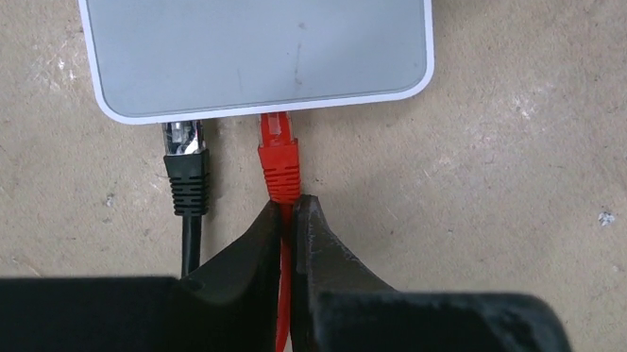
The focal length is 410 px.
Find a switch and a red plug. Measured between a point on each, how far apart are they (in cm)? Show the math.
Switch: at (220, 29), depth ≈ 11.8 cm
Red plug: at (279, 154), depth ≈ 13.1 cm
Gap across the image ≈ 4.0 cm
Depth gap = 13.1 - 11.8 = 1.3 cm
Distance = √(gap across the image² + depth gap²) = √(4.0² + 1.3²) = 4.2 cm
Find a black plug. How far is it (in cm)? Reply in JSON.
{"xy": [186, 166], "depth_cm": 13.7}
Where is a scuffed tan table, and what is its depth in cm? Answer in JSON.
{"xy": [551, 171], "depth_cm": 15.1}
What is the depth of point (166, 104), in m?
0.123
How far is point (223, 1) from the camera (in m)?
0.116
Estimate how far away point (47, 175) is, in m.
0.148
